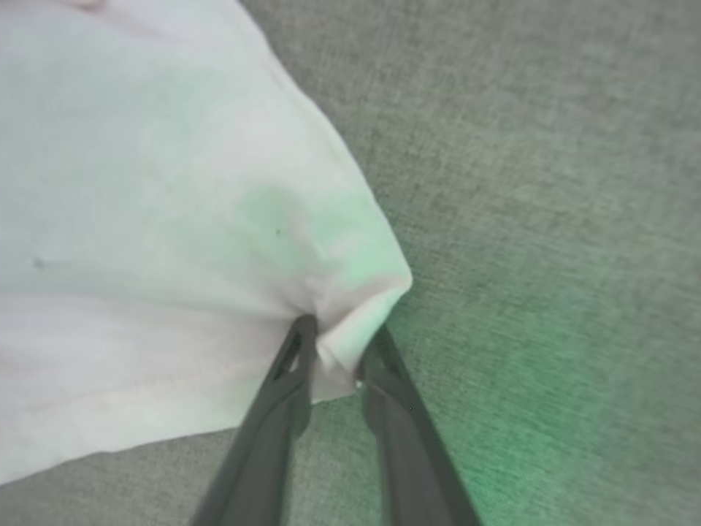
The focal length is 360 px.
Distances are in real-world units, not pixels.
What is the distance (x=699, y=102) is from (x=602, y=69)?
0.064 ft

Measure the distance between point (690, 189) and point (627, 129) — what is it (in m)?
0.02

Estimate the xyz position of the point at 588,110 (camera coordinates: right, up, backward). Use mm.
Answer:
(48, 31, -75)

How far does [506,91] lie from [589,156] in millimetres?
22

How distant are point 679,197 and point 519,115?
1.42 inches

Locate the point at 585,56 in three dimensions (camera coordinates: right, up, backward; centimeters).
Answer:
(4.6, 4.1, -7.2)

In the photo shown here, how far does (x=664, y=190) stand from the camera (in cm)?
7.6

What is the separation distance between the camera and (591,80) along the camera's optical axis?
74mm

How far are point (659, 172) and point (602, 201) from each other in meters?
0.01

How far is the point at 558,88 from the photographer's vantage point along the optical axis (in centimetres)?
7.5

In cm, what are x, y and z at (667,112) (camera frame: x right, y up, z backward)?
(6.2, 2.9, -7.2)

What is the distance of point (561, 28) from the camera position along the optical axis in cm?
7.2

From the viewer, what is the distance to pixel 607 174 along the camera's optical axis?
0.08 metres

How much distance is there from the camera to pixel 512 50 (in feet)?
0.24

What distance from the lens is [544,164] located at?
0.08 metres

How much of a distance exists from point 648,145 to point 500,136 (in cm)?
2.8

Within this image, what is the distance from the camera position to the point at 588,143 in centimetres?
7.6

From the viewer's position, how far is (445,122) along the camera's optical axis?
80 millimetres
